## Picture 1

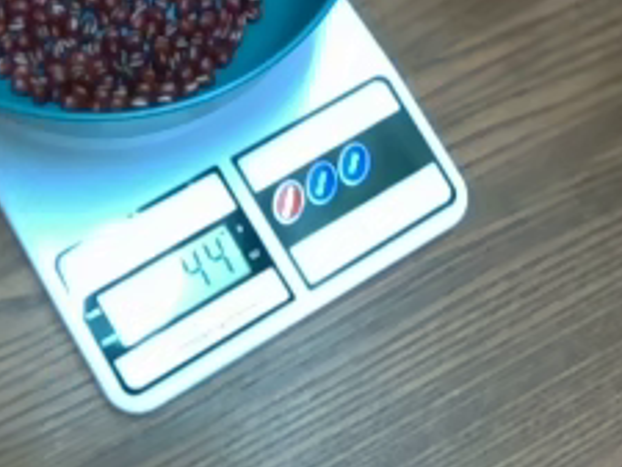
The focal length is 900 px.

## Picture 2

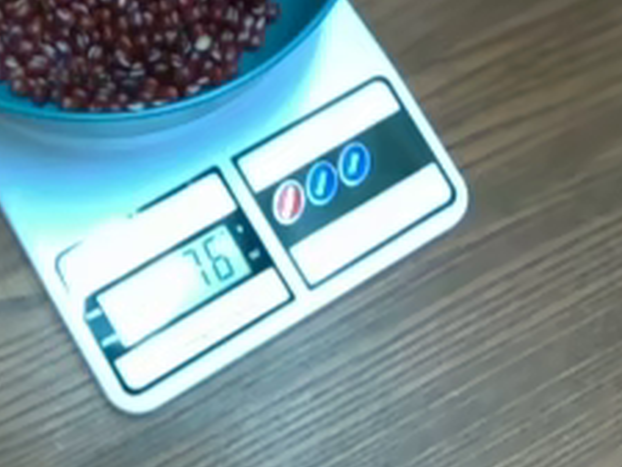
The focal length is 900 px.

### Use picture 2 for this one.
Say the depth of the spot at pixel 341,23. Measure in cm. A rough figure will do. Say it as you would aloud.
Thirty-four centimetres.

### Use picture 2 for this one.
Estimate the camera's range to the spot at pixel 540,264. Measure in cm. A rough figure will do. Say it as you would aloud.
Thirty-six centimetres.

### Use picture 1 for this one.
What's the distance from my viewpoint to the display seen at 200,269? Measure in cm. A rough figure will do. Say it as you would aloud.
Thirty-two centimetres.

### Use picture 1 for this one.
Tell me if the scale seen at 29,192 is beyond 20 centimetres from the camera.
Yes.

